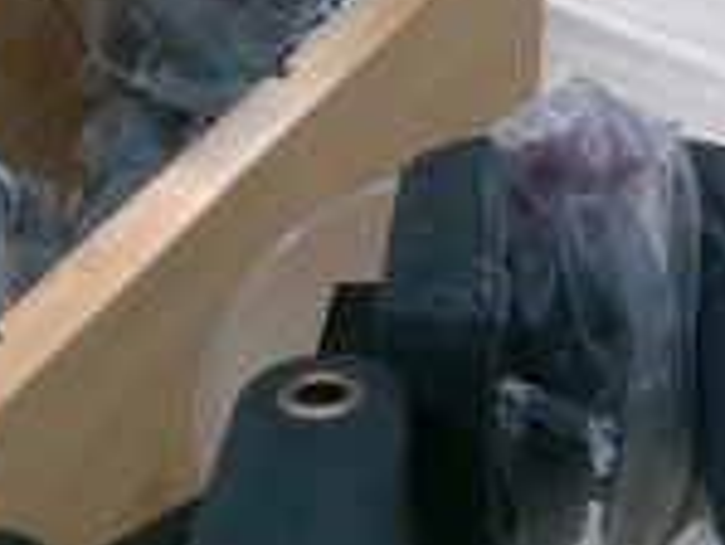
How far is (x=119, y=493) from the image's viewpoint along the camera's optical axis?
0.682 feet

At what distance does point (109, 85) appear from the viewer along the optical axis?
0.24m

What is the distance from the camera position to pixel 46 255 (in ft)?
0.68

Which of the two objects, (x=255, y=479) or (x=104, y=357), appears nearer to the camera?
(x=255, y=479)

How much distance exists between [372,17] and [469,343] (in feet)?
0.48

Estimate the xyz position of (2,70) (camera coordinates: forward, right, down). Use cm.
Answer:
(23.7, -7.7, -4.4)

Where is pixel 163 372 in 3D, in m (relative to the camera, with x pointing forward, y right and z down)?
(0.199, -0.035, 0.017)

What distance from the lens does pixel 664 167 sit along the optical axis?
3.35 inches

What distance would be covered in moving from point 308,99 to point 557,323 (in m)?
0.12

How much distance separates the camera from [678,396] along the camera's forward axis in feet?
0.28

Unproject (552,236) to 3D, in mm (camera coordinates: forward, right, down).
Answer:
(86, 16, -3)

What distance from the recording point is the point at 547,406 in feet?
0.28

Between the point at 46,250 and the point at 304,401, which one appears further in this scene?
the point at 46,250

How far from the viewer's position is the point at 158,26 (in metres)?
0.22

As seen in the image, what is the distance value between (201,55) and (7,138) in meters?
0.06

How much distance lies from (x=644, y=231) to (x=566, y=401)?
0.01 meters

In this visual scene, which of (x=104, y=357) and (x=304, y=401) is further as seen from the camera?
(x=104, y=357)

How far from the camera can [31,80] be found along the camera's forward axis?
244 mm

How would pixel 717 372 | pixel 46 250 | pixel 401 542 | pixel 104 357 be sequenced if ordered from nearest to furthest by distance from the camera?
pixel 401 542
pixel 717 372
pixel 104 357
pixel 46 250

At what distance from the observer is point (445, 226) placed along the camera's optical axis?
0.271ft

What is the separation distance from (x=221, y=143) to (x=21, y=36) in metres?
0.07

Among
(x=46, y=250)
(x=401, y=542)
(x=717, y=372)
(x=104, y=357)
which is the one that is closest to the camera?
(x=401, y=542)
